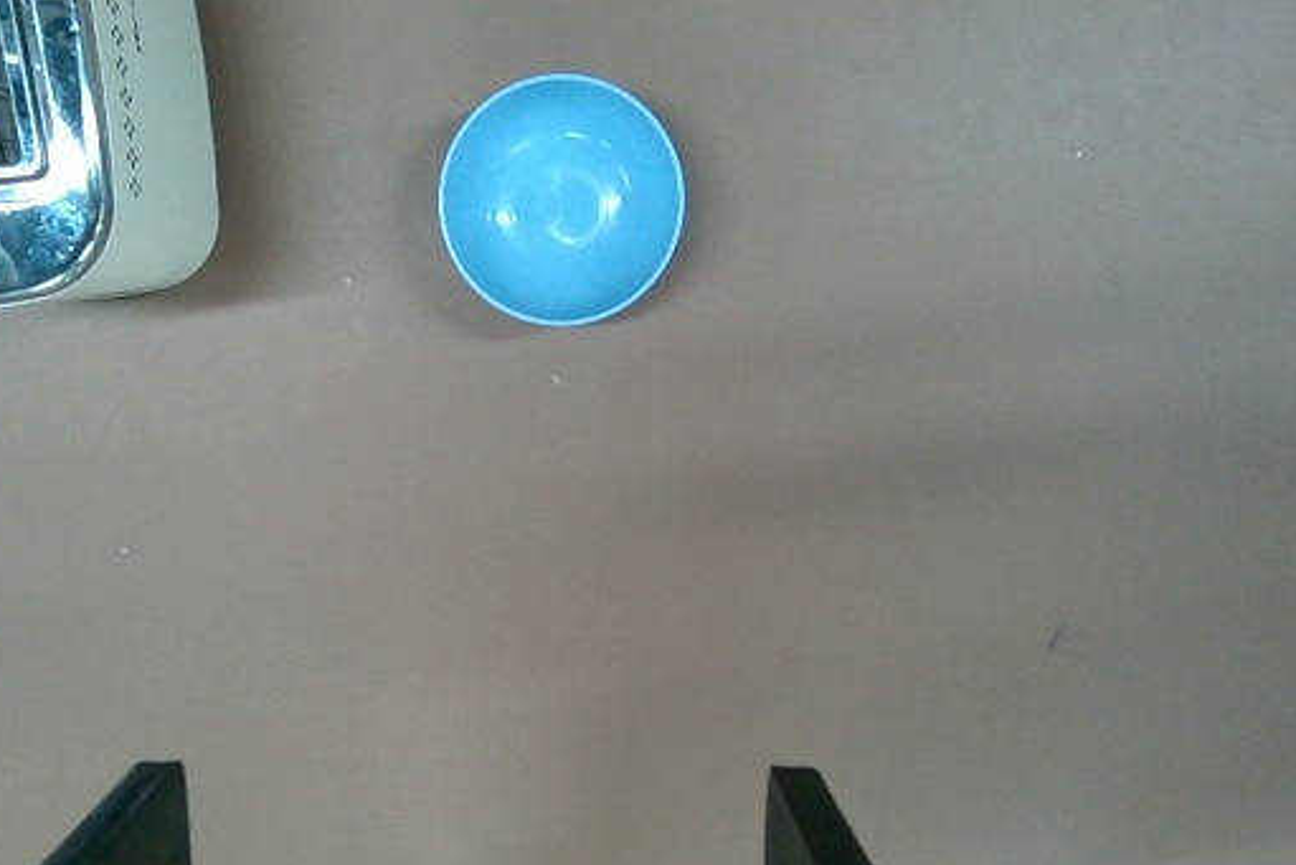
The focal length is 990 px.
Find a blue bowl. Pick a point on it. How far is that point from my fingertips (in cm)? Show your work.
Where the fingertips would meet: pixel (476, 826), depth ≈ 16.4 cm
Blue bowl: pixel (561, 178), depth ≈ 56.5 cm
Forward = object depth - fingertip depth = 56.5 - 16.4 = 40.1 cm
Right of the fingertips ≈ 2.4 cm
Down from the fingertips ≈ -22.1 cm
Distance = √(forward² + right² + down²) = √(40.1² + 2.4² + (-22.1)²) = 45.8 cm
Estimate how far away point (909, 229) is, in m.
0.59
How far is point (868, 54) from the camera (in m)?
0.57
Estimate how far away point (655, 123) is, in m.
0.55
